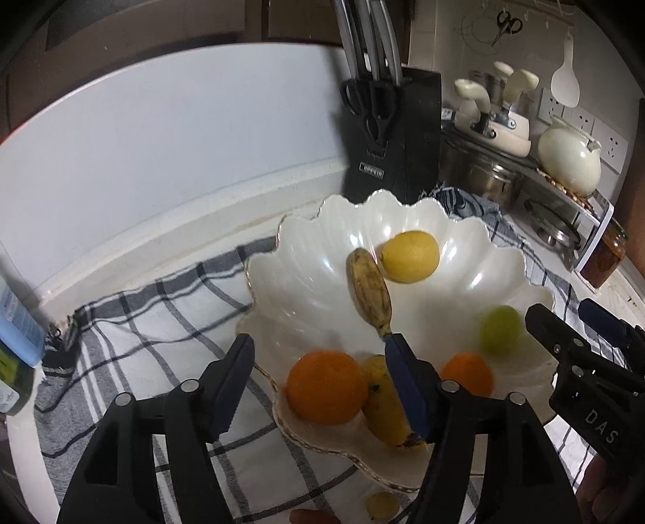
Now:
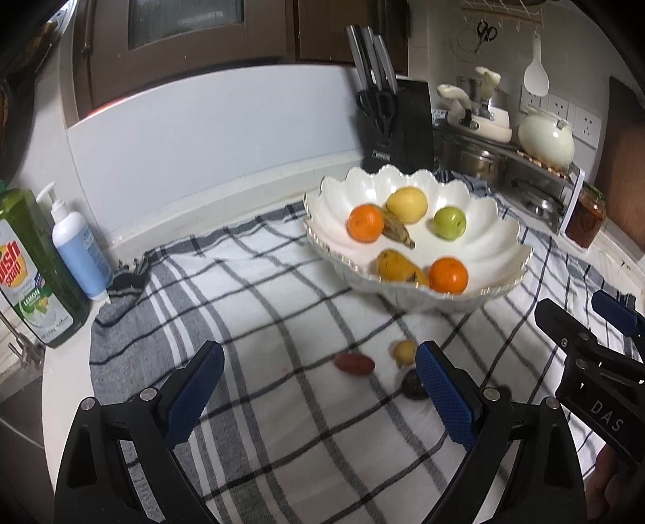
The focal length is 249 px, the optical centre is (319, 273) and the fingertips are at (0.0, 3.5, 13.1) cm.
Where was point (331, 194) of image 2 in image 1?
[298, 240]
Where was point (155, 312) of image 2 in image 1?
[87, 404]
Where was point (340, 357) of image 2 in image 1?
[296, 514]
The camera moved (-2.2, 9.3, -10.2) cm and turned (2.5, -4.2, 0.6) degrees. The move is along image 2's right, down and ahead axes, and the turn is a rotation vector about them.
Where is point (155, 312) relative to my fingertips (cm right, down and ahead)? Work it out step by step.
Match in image 1: (87, 404)
Lens distortion: too large to triangulate
Depth ≈ 24.9 cm
Right of the camera ≈ -19.7 cm
Down from the camera ≈ 4.7 cm
From the fingertips = (right, down, depth) - fingertips = (-19.7, 4.7, 24.9) - (0.0, 3.5, 13.1) = (-19.7, 1.2, 11.8) cm
Would closing now pinch that exact spot? no
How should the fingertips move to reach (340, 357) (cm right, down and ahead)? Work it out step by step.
Match in image 1: (296, 514)
Lens distortion: too large to triangulate
Depth ≈ 19.6 cm
Right of the camera ≈ 1.7 cm
Down from the camera ≈ 6.9 cm
From the fingertips = (right, down, depth) - fingertips = (1.7, 6.9, 19.6) - (0.0, 3.5, 13.1) = (1.7, 3.4, 6.5) cm
Would closing now pinch that exact spot? no
